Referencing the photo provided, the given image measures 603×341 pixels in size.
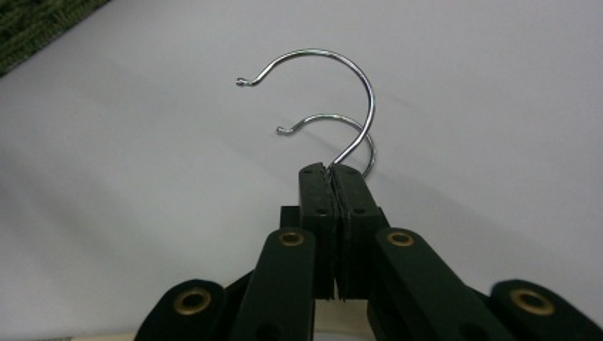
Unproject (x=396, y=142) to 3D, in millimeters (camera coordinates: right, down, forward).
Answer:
(48, -14, 157)

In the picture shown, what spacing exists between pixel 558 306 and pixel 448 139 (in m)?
0.11

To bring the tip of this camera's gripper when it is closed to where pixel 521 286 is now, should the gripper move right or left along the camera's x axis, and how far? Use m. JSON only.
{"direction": "right", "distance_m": 0.032}

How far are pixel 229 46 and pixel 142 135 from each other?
7.9 centimetres

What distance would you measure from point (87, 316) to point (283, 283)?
0.414ft

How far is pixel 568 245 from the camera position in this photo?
5.05 inches

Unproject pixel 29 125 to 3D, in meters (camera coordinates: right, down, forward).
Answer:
(-0.164, -0.027, 0.185)

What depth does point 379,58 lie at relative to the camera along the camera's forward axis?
0.18 metres

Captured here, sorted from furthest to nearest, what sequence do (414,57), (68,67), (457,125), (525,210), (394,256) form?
(68,67) > (414,57) > (457,125) > (525,210) > (394,256)

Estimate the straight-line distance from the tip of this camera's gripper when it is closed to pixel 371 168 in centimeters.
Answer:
4.8

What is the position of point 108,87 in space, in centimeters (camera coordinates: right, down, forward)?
(-12.1, -5.2, 19.4)

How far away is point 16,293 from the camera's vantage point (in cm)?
14.1

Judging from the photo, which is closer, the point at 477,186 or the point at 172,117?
the point at 477,186

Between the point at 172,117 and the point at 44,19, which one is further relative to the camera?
the point at 44,19

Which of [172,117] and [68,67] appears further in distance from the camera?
[68,67]

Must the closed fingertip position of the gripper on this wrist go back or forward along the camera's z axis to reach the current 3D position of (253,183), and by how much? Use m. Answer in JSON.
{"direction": "forward", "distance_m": 0.042}

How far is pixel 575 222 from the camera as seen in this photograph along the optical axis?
132 millimetres

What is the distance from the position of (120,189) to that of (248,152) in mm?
69

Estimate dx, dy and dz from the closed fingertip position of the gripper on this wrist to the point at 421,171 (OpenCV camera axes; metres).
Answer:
(0.050, -0.006, 0.037)

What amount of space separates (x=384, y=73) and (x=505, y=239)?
0.345ft

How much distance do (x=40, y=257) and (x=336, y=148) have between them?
0.503 ft

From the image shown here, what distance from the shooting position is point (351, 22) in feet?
0.66

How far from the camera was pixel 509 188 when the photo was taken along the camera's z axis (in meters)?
0.14

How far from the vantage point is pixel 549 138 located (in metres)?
0.15

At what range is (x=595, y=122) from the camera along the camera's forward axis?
0.15 m

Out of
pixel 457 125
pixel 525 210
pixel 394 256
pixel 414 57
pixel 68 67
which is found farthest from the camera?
pixel 68 67

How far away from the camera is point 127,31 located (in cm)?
21.5
